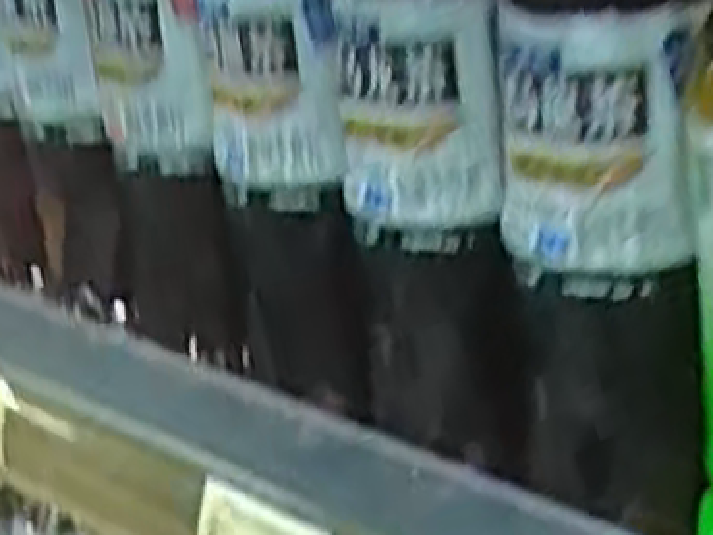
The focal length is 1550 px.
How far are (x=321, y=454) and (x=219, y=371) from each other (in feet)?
0.178

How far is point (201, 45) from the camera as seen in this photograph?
0.532 metres

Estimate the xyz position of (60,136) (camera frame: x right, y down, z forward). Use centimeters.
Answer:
(-11.9, -5.3, 63.4)

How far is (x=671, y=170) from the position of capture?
1.289ft

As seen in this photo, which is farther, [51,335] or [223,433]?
[51,335]

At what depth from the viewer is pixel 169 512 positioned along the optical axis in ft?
1.868

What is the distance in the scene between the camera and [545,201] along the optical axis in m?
0.409

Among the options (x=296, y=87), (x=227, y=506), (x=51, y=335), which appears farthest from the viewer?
(x=51, y=335)

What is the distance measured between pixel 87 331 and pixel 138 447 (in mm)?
53

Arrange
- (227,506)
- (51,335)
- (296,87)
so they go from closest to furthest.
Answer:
(296,87), (227,506), (51,335)

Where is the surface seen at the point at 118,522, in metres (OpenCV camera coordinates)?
(-0.092, 0.099, 0.605)

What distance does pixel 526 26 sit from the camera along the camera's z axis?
0.409m

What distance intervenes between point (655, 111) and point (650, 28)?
2.1cm

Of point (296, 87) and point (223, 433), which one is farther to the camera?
point (223, 433)

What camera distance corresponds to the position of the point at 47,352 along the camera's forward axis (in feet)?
2.102

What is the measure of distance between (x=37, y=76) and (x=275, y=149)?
0.147 meters

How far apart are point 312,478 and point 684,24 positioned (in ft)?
0.751

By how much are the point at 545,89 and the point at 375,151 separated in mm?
67

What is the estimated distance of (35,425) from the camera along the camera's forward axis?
648 millimetres

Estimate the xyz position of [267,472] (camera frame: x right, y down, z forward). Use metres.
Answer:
(-0.031, 0.072, 0.549)

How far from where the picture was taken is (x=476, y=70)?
1.418 feet

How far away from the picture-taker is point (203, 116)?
54.4 centimetres
